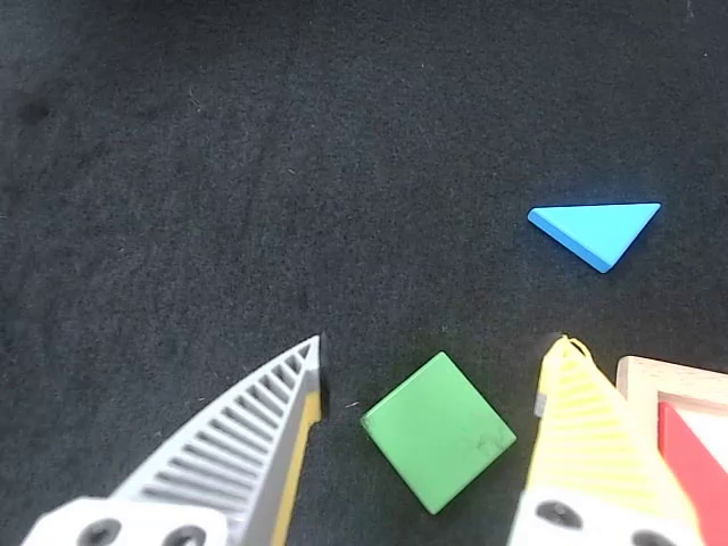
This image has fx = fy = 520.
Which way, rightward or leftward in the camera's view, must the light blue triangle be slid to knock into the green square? leftward
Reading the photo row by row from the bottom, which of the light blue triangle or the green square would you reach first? the green square
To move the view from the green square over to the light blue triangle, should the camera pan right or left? right
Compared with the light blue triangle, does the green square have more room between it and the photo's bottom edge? no
